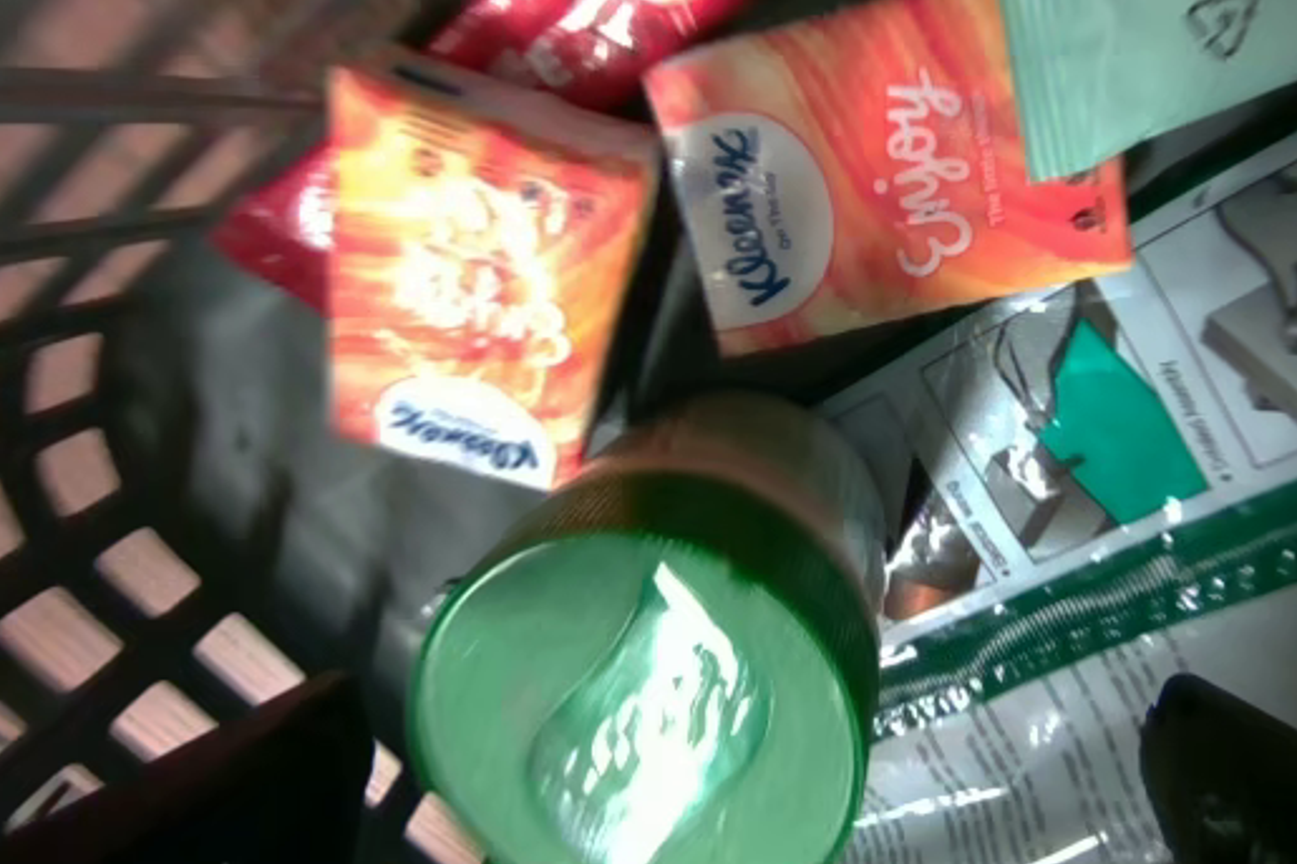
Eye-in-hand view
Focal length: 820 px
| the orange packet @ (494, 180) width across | 4.9 centimeters |
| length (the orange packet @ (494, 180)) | 7.2 centimeters |
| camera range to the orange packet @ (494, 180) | 13.0 centimeters |
